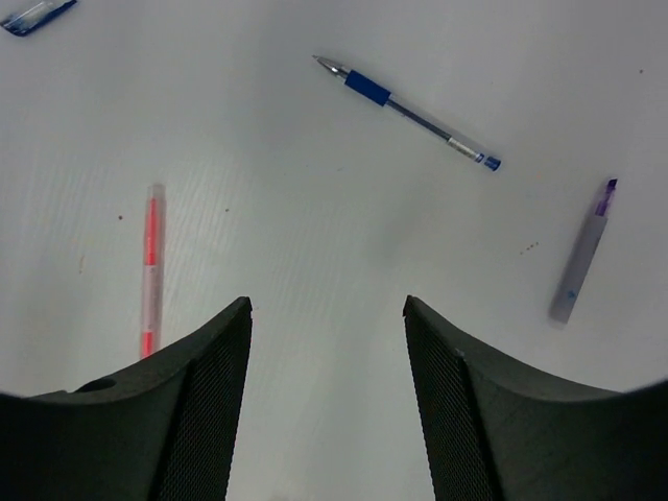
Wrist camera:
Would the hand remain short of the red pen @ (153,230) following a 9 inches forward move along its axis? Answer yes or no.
No
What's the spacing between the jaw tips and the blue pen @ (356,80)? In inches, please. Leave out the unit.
6.7
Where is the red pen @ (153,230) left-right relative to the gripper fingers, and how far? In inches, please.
left by 4.7
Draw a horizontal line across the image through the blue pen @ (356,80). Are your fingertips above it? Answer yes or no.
No
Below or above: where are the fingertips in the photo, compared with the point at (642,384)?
Above
